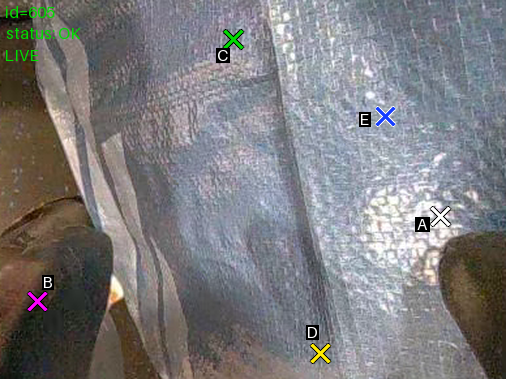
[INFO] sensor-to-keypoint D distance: 0.14 meters.
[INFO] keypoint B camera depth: 0.07 meters.
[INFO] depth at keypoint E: 0.11 meters.
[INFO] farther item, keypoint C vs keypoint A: Keypoint C.
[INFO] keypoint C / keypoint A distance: 0.07 meters.
